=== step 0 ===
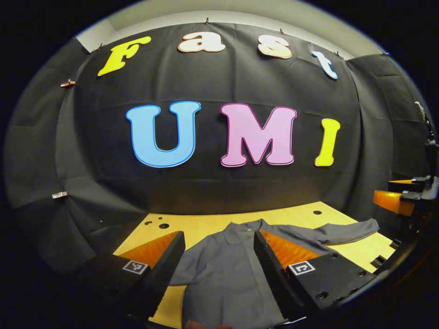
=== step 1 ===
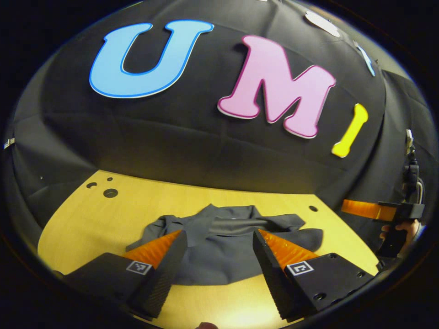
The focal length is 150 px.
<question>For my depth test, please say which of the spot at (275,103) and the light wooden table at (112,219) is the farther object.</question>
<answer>the spot at (275,103)</answer>
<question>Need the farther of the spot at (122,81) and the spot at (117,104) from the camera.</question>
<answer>the spot at (117,104)</answer>
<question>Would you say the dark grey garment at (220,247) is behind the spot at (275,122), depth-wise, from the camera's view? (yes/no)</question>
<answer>no</answer>
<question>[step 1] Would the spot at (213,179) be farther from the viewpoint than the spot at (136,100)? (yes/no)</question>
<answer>yes</answer>
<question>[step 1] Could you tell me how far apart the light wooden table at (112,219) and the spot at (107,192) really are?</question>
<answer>13.6 cm</answer>
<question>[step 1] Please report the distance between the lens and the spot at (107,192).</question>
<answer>38.0 cm</answer>
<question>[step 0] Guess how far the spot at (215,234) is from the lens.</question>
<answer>20.3 cm</answer>
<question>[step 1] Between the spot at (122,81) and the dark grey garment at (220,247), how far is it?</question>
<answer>55.2 cm</answer>
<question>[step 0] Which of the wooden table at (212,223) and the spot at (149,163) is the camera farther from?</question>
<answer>the wooden table at (212,223)</answer>
